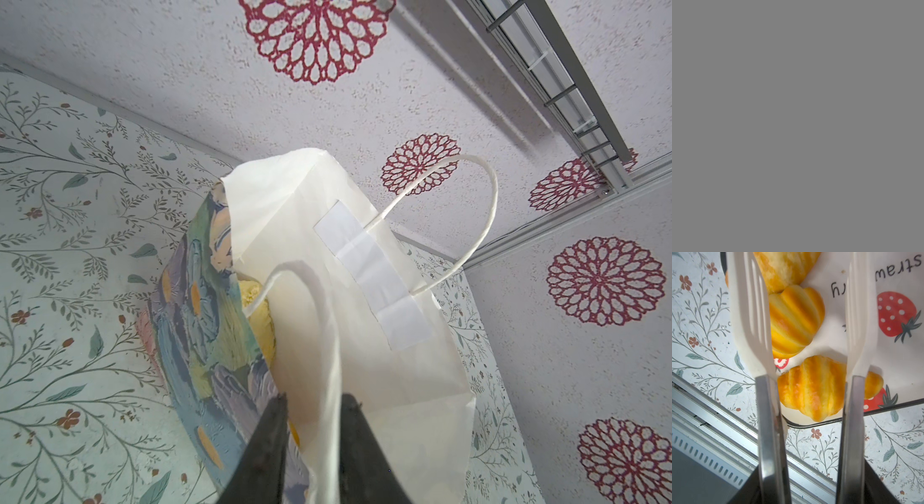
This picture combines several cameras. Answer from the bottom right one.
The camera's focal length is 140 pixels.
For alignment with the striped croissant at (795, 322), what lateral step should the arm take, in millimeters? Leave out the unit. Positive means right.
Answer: -18
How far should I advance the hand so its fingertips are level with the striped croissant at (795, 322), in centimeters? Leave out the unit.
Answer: 9.8
